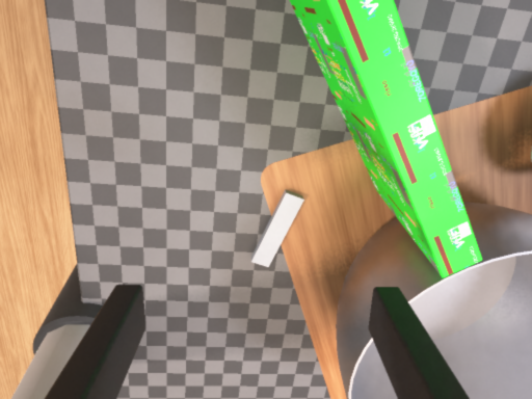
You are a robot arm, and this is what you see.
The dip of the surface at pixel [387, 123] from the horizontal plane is 1 deg.
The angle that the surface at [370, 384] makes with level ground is 77 deg.
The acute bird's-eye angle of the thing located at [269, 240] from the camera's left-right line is 66 deg.
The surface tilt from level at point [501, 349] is 68 deg.
